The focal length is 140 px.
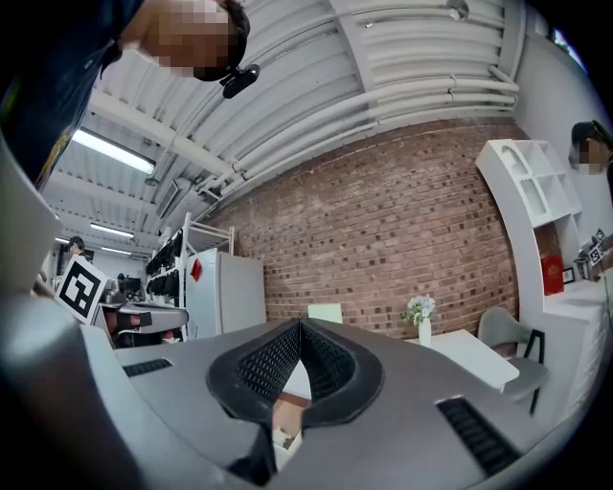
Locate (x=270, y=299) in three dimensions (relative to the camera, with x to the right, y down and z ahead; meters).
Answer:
(-0.347, 0.541, 1.364)

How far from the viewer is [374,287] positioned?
3.174 ft

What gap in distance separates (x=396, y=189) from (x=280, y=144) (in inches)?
44.03

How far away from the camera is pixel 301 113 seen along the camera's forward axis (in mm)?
1230

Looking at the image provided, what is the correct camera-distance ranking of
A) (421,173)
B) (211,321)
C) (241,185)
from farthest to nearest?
1. (241,185)
2. (421,173)
3. (211,321)

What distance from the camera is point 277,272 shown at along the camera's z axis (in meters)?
1.384

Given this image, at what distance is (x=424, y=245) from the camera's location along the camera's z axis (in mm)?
855

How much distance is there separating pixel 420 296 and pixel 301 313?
3.086ft

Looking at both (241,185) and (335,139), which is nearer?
(335,139)

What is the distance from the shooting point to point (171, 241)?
3.899 ft

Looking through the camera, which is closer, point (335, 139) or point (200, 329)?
point (200, 329)

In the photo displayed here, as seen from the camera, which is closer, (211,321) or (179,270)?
(211,321)

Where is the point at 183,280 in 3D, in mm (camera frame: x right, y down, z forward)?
(-1118, 331, 1071)

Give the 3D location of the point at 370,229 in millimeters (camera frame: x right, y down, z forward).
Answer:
(503, -122, 1062)

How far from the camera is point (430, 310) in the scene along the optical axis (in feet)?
1.968

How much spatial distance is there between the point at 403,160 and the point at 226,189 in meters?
2.005

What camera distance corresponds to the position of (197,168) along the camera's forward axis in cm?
166.7

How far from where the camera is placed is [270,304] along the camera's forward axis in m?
1.354

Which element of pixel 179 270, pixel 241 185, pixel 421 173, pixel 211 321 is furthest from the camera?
pixel 241 185

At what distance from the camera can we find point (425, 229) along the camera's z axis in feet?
2.844

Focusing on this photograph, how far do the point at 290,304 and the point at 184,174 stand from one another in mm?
2387

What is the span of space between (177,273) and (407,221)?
2015mm

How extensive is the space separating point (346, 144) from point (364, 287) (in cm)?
141.4
